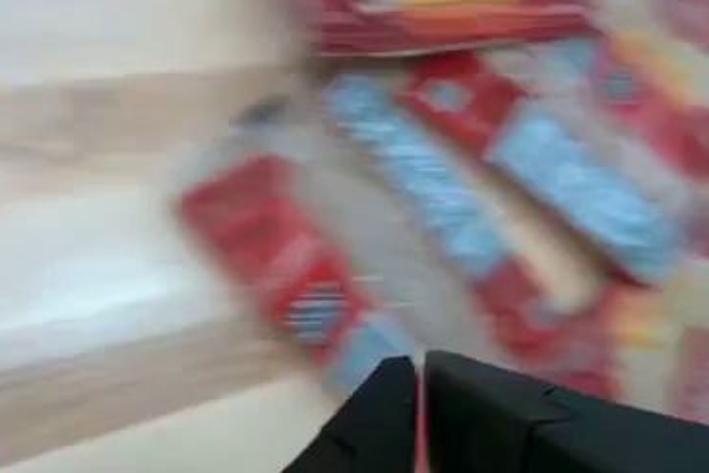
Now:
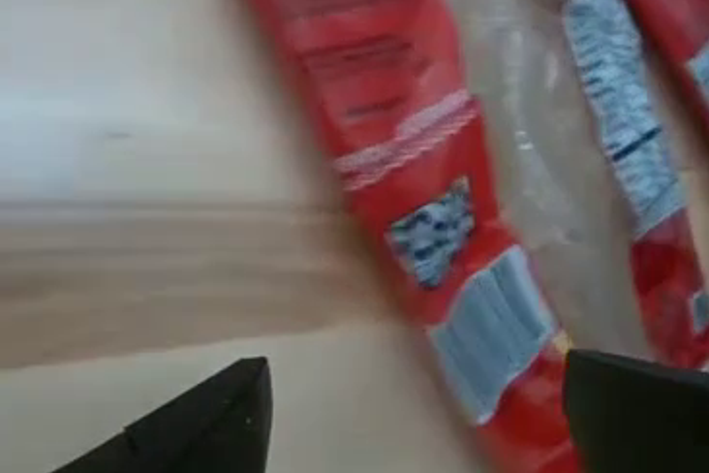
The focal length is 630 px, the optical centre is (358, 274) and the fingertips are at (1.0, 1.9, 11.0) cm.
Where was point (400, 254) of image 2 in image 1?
[299, 332]
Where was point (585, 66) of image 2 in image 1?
[399, 188]
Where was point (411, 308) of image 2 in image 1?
[316, 359]
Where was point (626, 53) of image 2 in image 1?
[435, 168]
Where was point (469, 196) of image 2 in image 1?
[335, 289]
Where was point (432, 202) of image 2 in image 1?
[308, 299]
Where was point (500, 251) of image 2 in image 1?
[365, 316]
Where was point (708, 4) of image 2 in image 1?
[490, 116]
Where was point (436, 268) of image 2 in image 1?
[324, 334]
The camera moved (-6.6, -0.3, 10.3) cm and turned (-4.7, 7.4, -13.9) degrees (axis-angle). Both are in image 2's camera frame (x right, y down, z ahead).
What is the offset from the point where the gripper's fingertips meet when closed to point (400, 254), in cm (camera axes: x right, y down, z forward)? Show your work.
Same point in image 1: (299, 332)
Lens distortion: small
Without the rotation = (299, 332) rotated by (4.7, -7.4, 13.9) degrees = (210, 255)
Parallax in x = 210 - 400 = -190 px
Pixels from centre = 210 - 358 = -148 px
Depth = (focal length · move right - pixels from centre · move ahead) / parallax = (630 · (-6.6) - (-148) · 10.3) / (-190) = (-4158 - (-1524.4)) / (-190) = -2633.6 / (-190) = 13.9 cm
Right of the camera = (x - centre x) · depth / focal length = (400 - 358) · 13.9 / 630 = 0.9 cm
Down from the camera = (y - centre y) · depth / focal length = (254 - 274) · 13.9 / 630 = -0.4 cm
From the fingertips = (right, down, depth) - fingertips = (0.9, -0.4, 13.9) - (1.0, 1.9, 11.0) = (-0.1, -2.3, 2.9) cm
Between the fingers? no
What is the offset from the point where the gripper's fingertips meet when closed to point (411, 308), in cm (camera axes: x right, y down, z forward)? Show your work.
Same point in image 1: (316, 359)
Lens distortion: small
Without the rotation = (316, 359) rotated by (4.7, -7.4, 13.9) degrees = (221, 286)
Parallax in x = 221 - 411 = -190 px
Pixels from centre = 221 - 358 = -137 px
Depth = (focal length · move right - pixels from centre · move ahead) / parallax = (630 · (-6.6) - (-137) · 10.3) / (-190) = (-4158 - (-1411.1)) / (-190) = -2746.9 / (-190) = 14.5 cm
Right of the camera = (x - centre x) · depth / focal length = (411 - 358) · 14.5 / 630 = 1.2 cm
Down from the camera = (y - centre y) · depth / focal length = (308 - 274) · 14.5 / 630 = 0.8 cm
From the fingertips = (right, down, depth) - fingertips = (1.2, 0.8, 14.5) - (1.0, 1.9, 11.0) = (0.2, -1.1, 3.5) cm
Between the fingers? no
